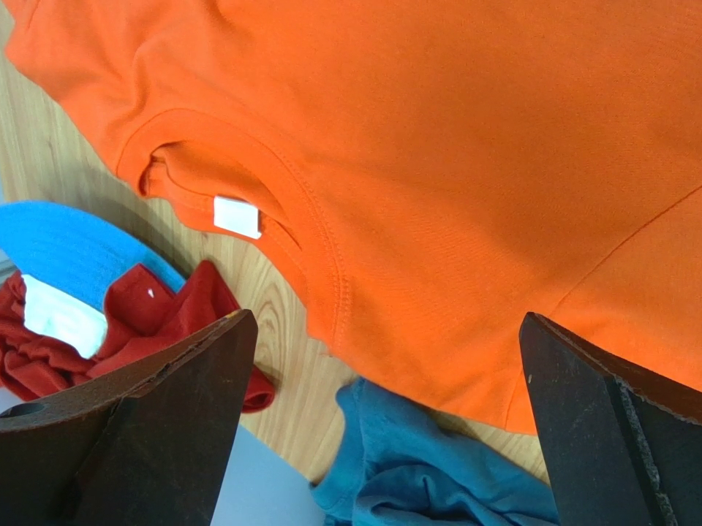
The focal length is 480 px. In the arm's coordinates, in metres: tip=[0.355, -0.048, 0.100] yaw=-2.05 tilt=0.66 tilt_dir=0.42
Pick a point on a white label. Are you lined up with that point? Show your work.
White label: pixel (237, 216)
Where the gripper would land if lowered vertically: (491, 233)
Error right in the image ≈ -0.148 m
Error up in the image ≈ -0.017 m (measured in the arm's xy plane; from this camera angle, the point appears above the landing spot)
Image right, in the arm's axes = (cos(yaw), sin(yaw)) = (cos(-2.05), sin(-2.05)) = (-0.461, -0.887)
Image up, in the arm's axes = (-sin(yaw), cos(yaw)) = (0.887, -0.461)
Move = error right × image right + error up × image up = -0.148 × (-0.461, -0.887) + (-0.017) × (0.887, -0.461) = (0.053, 0.139) m
Target = tip + move = (0.355, -0.048) + (0.053, 0.139) = (0.408, 0.091) m
Distance to move = √(0.053² + 0.139²) = 0.149 m
Lined up (within 0.02 m)? 0.149 ≥ 0.02, so no
